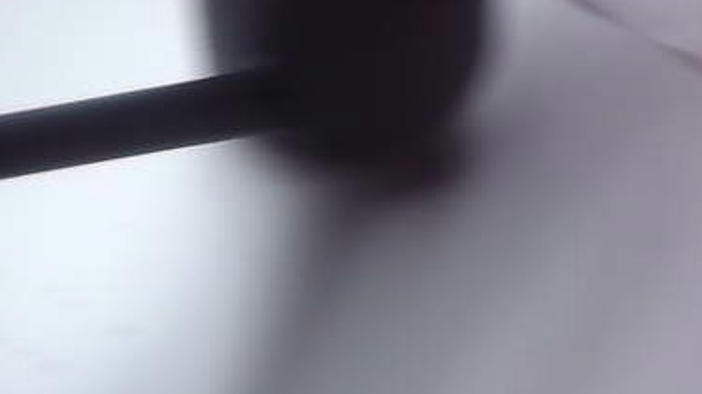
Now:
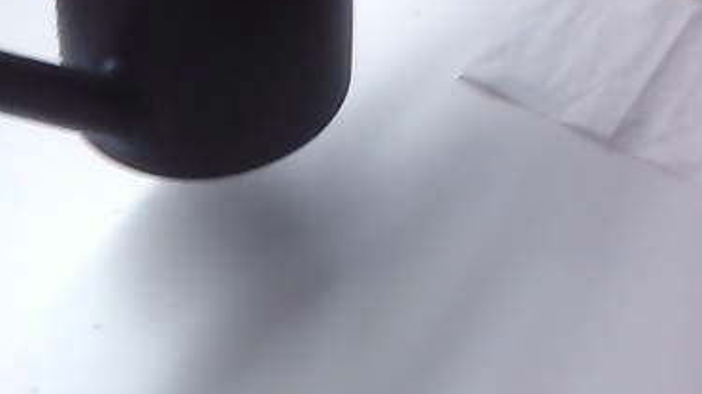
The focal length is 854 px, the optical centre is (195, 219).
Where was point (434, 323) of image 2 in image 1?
[505, 250]
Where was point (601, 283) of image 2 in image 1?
[696, 224]
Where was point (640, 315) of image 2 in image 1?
out of view
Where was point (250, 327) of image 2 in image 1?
[296, 236]
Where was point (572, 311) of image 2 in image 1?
[662, 252]
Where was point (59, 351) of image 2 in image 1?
[80, 243]
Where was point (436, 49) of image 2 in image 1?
out of view
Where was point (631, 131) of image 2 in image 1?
out of view
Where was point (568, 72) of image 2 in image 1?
out of view
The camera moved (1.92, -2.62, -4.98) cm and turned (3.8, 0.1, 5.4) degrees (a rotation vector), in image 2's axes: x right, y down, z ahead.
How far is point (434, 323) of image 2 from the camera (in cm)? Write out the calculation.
Match in image 1: (505, 250)
Lens distortion: small
With the camera's turn undone = (505, 250) rotated by (-3.8, -0.1, -5.4) degrees = (509, 277)
Parallax in x = 509 - 434 = 75 px
Pixels from centre = 509 - 195 = 314 px
Depth = (focal length * move right - pixels from centre * move ahead) / parallax = (854 * 1.92 - 314 * (-4.98)) / 75 = (1639.68 - (-1563.72)) / 75 = 3203.4 / 75 = 42.7 cm
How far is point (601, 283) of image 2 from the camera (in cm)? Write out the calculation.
Match in image 1: (696, 224)
Lens distortion: small
With the camera's turn undone = (696, 224) rotated by (-3.8, -0.1, -5.4) degrees = (695, 233)
Parallax in x = 695 - 601 = 94 px
Pixels from centre = 695 - 195 = 500 px
Depth = (focal length * move right - pixels from centre * move ahead) / parallax = (854 * 1.92 - 500 * (-4.98)) / 94 = (1639.68 - (-2490)) / 94 = 4129.68 / 94 = 43.9 cm
